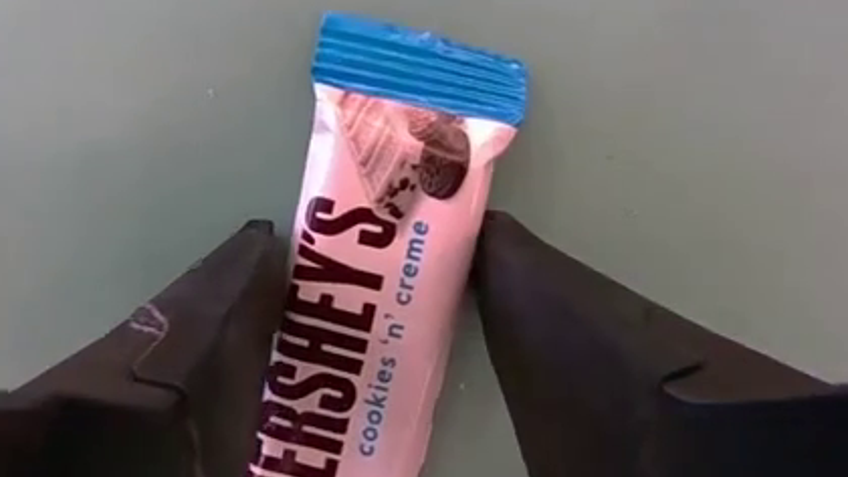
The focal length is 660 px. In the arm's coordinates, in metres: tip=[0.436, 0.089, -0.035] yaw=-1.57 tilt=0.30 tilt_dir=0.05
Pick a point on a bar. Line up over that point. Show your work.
Bar: pixel (380, 298)
Going straight down, the gripper lands at: (392, 259)
Gap right in the picture ~ -0.003 m
Gap up in the picture ~ -0.001 m
Picture right, in the arm's axes = (cos(yaw), sin(yaw)) = (cos(-1.57), sin(-1.57)) = (0.001, -1.000)
Picture up, in the arm's axes = (-sin(yaw), cos(yaw)) = (1.000, 0.001)
Move = gap right * picture right + gap up * picture up = -0.003 * (0.001, -1.000) + (-0.001) * (1.000, 0.001) = (-0.001, 0.003) m
New position = tip + move = (0.436, 0.089) + (-0.001, 0.003) = (0.435, 0.092) m
Distance to move = sqrt((-0.001)**2 + 0.003**2) = 0.003 m
Lined up already (within 0.02 m)? 0.003 < 0.02, so yes
